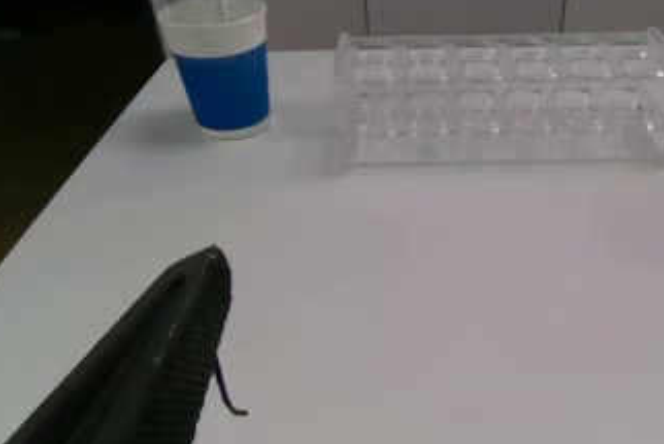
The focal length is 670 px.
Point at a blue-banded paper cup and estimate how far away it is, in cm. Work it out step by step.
Position in the image: (219, 48)
Edge pixels: (178, 69), (264, 65)
Span in pixels = sqrt((264 - 178)^2 + (69 - 65)^2) = 86 px
True span: about 6.3 cm
Distance = focal length * true span / span in pixels = 670 * 6.3 / 86 = 49.1 cm
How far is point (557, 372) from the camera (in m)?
0.332
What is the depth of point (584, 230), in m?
0.424
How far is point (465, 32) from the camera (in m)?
1.358
